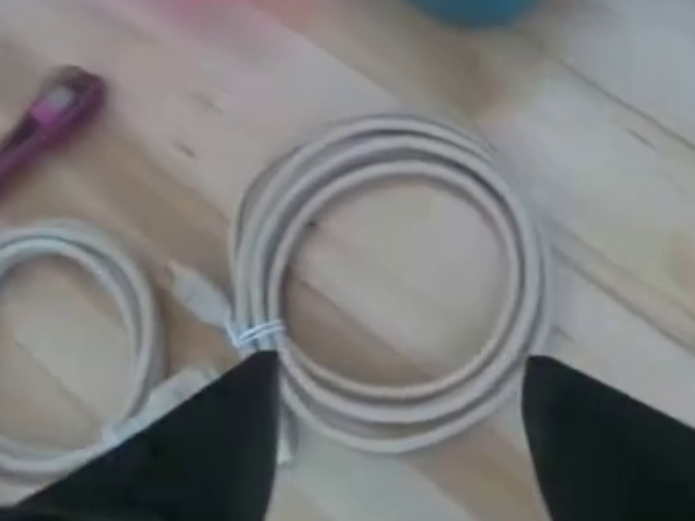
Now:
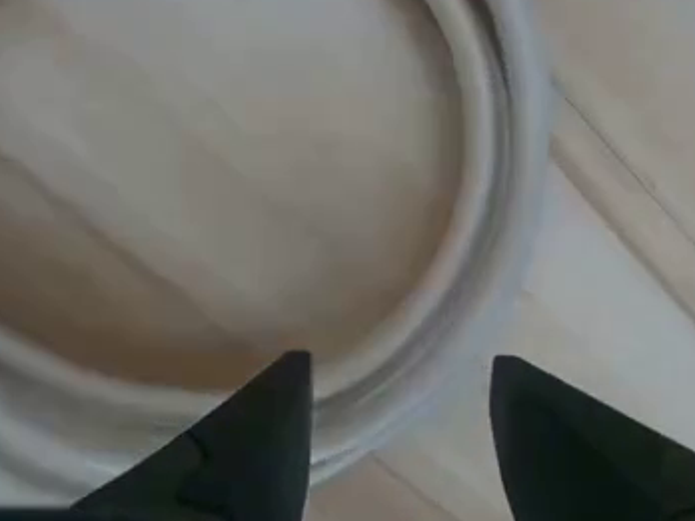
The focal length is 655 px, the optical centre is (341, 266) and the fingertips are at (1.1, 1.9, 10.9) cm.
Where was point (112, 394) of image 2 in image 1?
[360, 388]
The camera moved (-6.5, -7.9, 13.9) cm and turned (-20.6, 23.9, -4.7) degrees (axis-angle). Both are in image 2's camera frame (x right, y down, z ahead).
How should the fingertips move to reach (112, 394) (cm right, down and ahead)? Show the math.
Match in image 1: (360, 388)
Lens distortion: small
Corrected for the turn = (360, 388) rotated by (20.6, -23.9, 4.7) degrees = (70, 136)
Parallax in y = 136 - 394 = -258 px
Pixels from centre = 136 - 266 = -130 px
Depth = (focal length * move down - pixels from centre * move ahead) / parallax = (655 * (-7.9) - (-130) * 13.9) / (-258) = (-5174.5 - (-1807)) / (-258) = -3367.5 / (-258) = 13.1 cm
Right of the camera = (x - centre x) * depth / focal length = (112 - 341) * 13.1 / 655 = -4.6 cm
Down from the camera = (y - centre y) * depth / focal length = (394 - 266) * 13.1 / 655 = 2.6 cm
From the fingertips = (right, down, depth) - fingertips = (-4.6, 2.6, 13.1) - (1.1, 1.9, 10.9) = (-5.7, 0.7, 2.2) cm
Between the fingers? no
